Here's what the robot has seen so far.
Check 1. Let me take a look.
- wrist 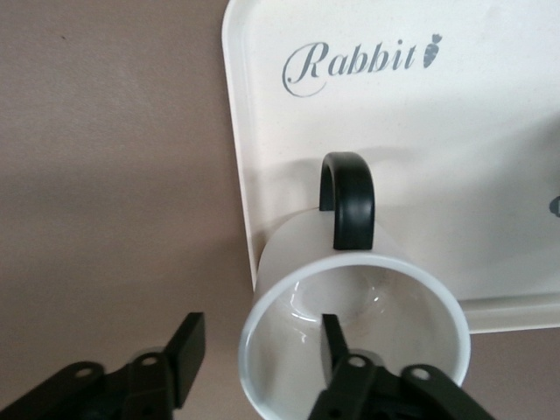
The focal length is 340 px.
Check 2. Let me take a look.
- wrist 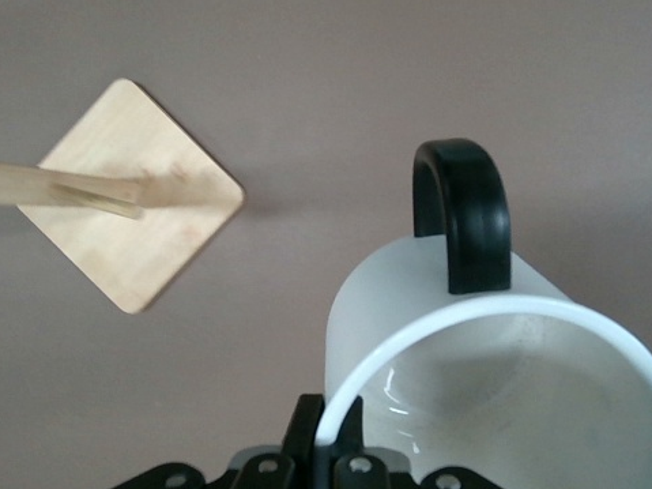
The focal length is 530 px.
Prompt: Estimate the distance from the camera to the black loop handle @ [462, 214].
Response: 123 mm

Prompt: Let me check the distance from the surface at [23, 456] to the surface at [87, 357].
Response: 120 mm

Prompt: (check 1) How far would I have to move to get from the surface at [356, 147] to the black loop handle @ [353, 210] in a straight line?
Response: 78 mm

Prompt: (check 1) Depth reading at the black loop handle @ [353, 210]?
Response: 132 mm

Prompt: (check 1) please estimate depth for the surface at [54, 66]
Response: 188 mm

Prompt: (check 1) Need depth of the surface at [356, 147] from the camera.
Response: 198 mm

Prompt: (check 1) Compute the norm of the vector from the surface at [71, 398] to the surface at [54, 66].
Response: 177 mm

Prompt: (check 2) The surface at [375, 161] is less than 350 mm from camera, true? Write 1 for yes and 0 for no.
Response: 0

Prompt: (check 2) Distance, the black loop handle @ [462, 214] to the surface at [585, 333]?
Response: 74 mm

